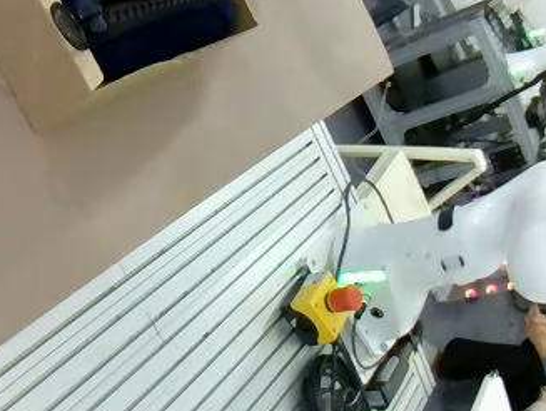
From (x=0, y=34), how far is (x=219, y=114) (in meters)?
0.27

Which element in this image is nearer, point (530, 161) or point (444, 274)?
point (444, 274)

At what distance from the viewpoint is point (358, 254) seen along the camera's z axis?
0.95 m

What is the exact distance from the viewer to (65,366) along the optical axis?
589 mm

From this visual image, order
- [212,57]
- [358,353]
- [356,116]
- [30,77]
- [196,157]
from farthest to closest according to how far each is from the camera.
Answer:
1. [356,116]
2. [358,353]
3. [212,57]
4. [196,157]
5. [30,77]

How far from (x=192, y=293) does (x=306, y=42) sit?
375 millimetres

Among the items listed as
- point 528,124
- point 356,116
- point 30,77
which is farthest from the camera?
point 356,116

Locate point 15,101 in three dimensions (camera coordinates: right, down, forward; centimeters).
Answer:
(-20.6, -8.9, 45.9)

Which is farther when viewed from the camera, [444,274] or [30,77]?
[444,274]

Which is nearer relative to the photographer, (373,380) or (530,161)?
(373,380)

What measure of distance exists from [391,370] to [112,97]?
27.52 inches

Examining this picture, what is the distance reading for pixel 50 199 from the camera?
464 mm

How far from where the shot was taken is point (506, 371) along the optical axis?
8.108 feet

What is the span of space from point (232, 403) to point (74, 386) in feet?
0.78

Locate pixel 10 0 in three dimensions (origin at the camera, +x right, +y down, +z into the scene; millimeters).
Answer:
(-191, -160, 412)

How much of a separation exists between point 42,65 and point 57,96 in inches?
1.03

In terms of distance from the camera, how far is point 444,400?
2.68 meters

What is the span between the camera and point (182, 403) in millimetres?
691

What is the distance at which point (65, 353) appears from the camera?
593mm

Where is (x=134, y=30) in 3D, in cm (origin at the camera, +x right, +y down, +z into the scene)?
(-11.3, -15.0, 49.4)

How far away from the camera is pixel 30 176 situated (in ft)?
1.49

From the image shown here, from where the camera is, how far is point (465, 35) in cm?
233.2

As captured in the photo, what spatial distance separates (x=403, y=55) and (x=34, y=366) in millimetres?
2244
